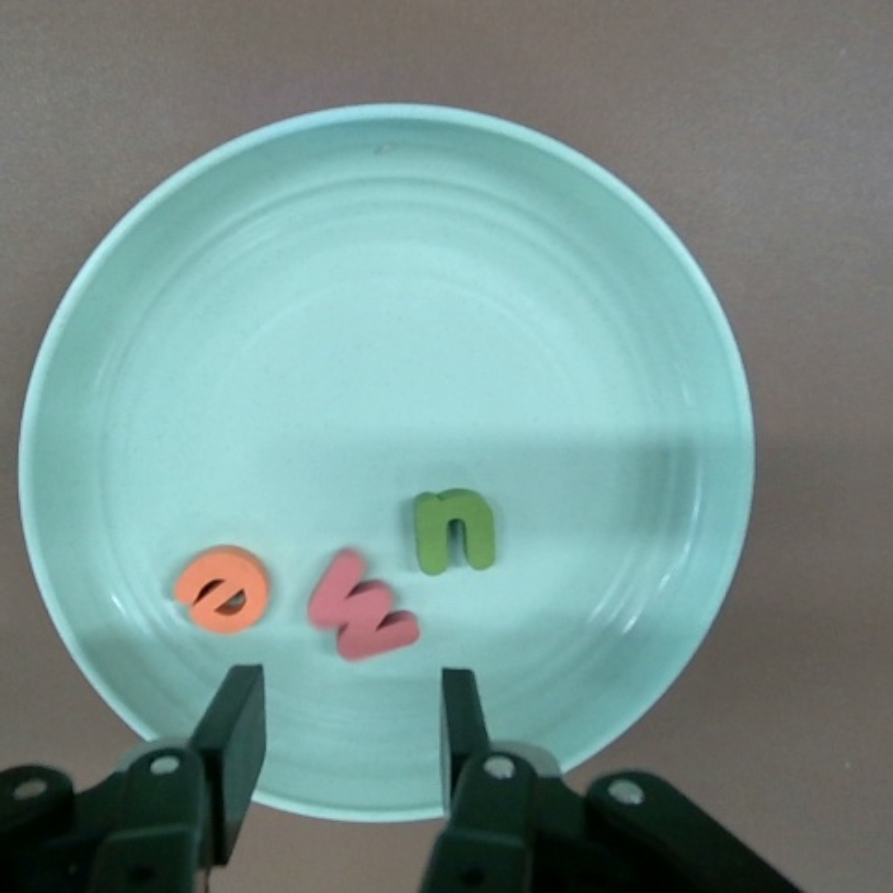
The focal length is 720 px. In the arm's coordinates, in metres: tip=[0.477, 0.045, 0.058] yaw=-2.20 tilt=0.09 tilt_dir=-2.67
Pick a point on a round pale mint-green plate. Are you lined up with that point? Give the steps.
Round pale mint-green plate: at (371, 307)
Going straight down, the gripper lands at: (350, 620)
Gap right in the image ≈ 0.008 m
Gap up in the image ≈ 0.091 m
Image right, in the arm's axes = (cos(yaw), sin(yaw)) = (cos(-2.20), sin(-2.20)) = (-0.589, -0.808)
Image up, in the arm's axes = (-sin(yaw), cos(yaw)) = (0.808, -0.589)
Move = gap right × image right + gap up × image up = 0.008 × (-0.589, -0.808) + 0.091 × (0.808, -0.589) = (0.069, -0.060) m
Goal = tip + move = (0.477, 0.045) + (0.069, -0.060) = (0.546, -0.015) m
Length of the move = √(0.069² + (-0.060)²) = 0.091 m
Lined up (within 0.02 m)? 0.091 ≥ 0.02, so no
